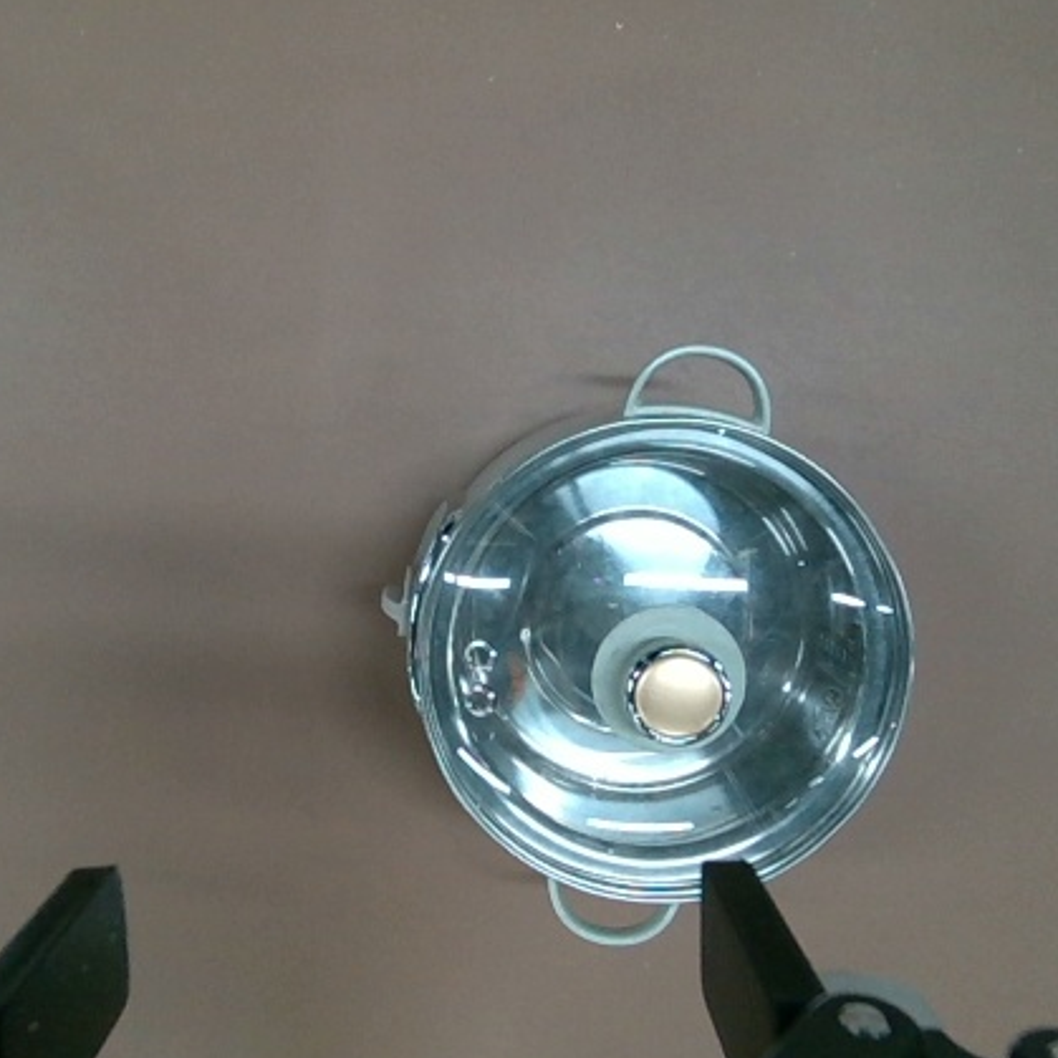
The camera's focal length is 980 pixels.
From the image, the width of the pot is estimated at 243 millimetres.
